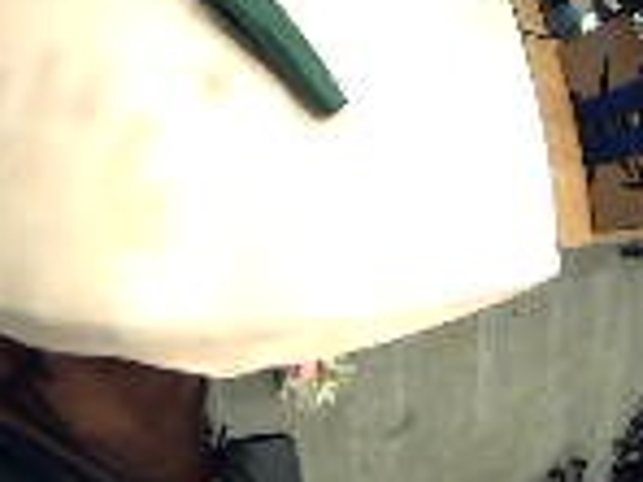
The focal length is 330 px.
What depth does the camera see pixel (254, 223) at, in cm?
22.0 centimetres.

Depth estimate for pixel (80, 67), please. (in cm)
16.0 centimetres.

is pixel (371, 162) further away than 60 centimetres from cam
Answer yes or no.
No.

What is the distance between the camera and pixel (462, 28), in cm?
33.1 centimetres.

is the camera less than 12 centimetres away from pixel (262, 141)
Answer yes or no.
No.

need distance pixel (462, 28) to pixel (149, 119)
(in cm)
36.4 centimetres.

